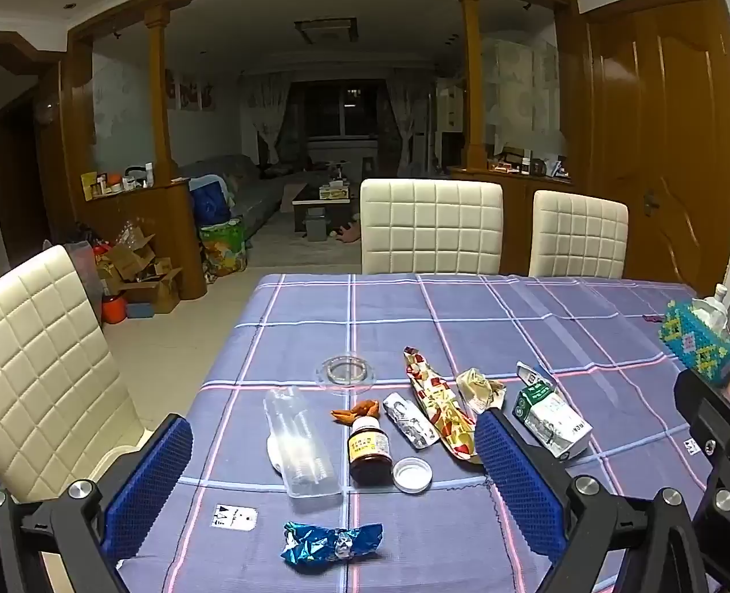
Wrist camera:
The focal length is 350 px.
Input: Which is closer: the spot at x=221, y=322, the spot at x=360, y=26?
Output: I'd say the spot at x=221, y=322.
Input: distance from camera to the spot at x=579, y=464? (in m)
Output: Somewhere near 0.33 m.
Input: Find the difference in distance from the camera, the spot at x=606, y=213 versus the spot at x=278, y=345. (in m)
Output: 0.36 m, approximately.
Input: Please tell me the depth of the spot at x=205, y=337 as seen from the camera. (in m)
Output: The depth is 1.93 m.
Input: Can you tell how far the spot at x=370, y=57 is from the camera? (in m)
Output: I'd say 4.58 m.
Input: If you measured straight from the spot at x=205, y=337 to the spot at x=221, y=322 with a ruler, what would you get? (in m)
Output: Around 0.18 m.
